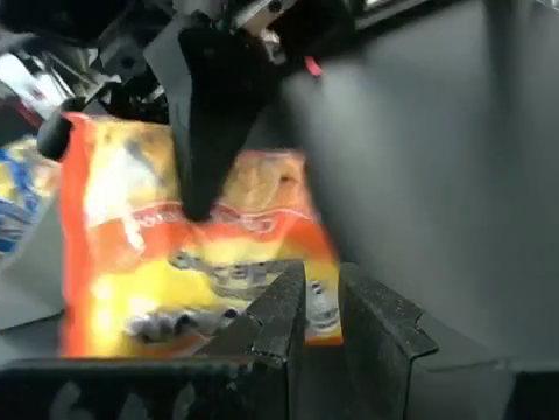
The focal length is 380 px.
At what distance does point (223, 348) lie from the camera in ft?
0.197

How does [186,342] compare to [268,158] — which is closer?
[186,342]

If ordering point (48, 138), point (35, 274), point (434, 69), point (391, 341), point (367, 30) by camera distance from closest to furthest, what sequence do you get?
1. point (391, 341)
2. point (48, 138)
3. point (35, 274)
4. point (434, 69)
5. point (367, 30)

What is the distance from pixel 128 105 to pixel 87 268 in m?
0.101

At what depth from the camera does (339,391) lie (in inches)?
9.04

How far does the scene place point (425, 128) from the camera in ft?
1.186

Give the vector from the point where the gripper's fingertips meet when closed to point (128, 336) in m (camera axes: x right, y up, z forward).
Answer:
(-0.062, -0.021, 0.015)

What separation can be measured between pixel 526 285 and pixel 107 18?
27.7 cm

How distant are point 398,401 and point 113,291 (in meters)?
0.104

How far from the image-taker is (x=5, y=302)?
0.358 metres

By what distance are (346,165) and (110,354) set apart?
0.956ft

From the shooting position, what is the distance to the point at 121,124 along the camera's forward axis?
149mm

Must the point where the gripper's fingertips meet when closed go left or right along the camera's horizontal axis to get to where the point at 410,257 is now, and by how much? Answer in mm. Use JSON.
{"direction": "right", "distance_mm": 84}

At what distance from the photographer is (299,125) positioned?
449mm

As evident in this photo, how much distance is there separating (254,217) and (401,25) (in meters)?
0.476

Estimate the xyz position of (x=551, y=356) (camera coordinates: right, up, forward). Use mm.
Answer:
(147, -79, 197)

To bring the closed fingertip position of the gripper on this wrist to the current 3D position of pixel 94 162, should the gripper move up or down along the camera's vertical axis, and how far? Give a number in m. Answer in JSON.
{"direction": "up", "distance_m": 0.038}

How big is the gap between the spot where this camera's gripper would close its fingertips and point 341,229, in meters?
0.212

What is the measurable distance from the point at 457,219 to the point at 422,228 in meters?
0.026

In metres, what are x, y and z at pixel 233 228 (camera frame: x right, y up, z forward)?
(-0.019, -0.007, 0.156)

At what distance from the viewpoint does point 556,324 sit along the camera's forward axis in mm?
207

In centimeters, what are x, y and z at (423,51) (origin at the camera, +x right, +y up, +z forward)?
(17.6, 19.2, 45.6)

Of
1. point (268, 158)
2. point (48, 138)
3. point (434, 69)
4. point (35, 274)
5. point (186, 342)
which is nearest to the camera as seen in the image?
point (186, 342)

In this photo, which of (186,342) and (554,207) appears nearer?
(186,342)

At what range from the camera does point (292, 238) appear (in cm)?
15.8

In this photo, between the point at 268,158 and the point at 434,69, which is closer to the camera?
the point at 268,158

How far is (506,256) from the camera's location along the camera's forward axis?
0.247 m
